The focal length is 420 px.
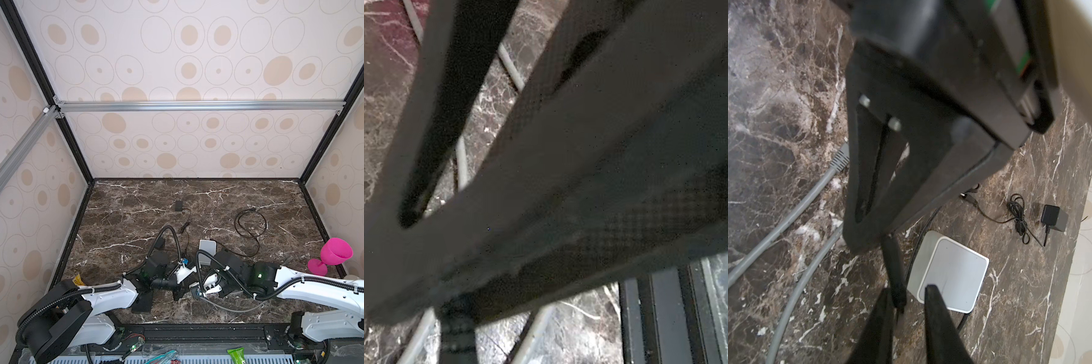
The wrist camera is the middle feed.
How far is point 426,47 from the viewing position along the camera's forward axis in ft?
0.225

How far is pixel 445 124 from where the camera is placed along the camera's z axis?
0.070 meters

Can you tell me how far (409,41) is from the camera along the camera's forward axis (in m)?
0.296

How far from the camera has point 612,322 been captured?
0.237 m
